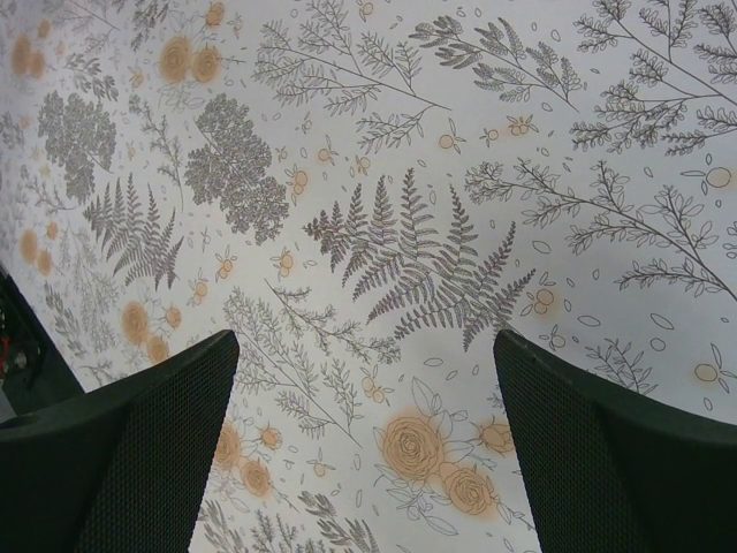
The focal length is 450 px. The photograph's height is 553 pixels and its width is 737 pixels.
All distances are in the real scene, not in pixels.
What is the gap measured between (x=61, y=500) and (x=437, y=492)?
0.810 feet

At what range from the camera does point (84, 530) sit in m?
0.071

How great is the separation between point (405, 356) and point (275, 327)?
106 mm

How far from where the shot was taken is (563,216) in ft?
0.775

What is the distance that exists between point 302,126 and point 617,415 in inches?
11.38

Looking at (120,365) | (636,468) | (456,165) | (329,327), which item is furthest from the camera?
(120,365)

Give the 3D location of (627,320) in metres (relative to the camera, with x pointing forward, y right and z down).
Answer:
(0.223, 0.128, 0.019)

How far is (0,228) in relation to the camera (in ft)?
1.812

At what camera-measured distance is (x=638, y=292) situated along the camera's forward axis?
0.220 meters

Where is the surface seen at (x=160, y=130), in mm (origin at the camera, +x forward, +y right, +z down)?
(396, -184, -133)

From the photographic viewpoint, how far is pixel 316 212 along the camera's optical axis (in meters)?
0.315

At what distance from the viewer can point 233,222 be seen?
0.355 metres

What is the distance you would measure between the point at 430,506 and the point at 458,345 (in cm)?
10.3

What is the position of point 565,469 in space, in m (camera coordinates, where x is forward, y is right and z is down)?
(0.095, 0.042, 0.040)

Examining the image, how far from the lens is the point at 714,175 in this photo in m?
0.204

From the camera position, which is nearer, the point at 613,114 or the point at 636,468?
the point at 636,468

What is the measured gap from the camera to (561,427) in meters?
0.098

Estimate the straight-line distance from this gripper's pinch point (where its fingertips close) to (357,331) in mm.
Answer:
152

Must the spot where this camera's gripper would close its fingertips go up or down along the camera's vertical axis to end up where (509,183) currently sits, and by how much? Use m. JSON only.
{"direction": "up", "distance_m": 0.073}

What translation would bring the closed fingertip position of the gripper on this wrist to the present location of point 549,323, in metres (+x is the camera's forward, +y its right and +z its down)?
(0.091, 0.098, 0.003)

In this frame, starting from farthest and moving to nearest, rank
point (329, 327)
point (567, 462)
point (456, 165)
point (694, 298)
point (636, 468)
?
point (329, 327), point (456, 165), point (694, 298), point (567, 462), point (636, 468)

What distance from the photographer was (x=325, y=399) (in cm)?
31.5

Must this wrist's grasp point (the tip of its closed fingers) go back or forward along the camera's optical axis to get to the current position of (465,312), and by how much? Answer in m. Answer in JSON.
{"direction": "forward", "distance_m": 0.114}

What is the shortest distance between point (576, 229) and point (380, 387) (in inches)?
5.92

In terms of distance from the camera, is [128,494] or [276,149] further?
[276,149]

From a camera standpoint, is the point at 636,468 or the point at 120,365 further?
the point at 120,365

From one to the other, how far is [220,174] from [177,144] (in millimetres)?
61
